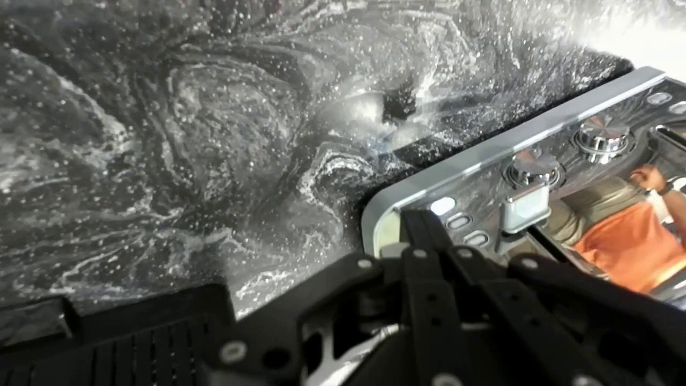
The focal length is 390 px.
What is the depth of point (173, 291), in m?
0.258
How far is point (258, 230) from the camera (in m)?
0.259
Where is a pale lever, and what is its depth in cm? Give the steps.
Position in the image: (527, 208)
Edge pixels: (499, 220), (549, 195)
Size in the image = √((549 − 499)² + (220 − 195)²) = 56 px
Real size ≈ 3.1 cm
Depth = focal length × real size / size in the image = 390 × 3.1 / 56 = 21.6 cm
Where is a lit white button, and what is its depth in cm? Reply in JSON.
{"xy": [442, 206], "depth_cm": 25.2}
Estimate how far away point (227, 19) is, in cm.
18.4
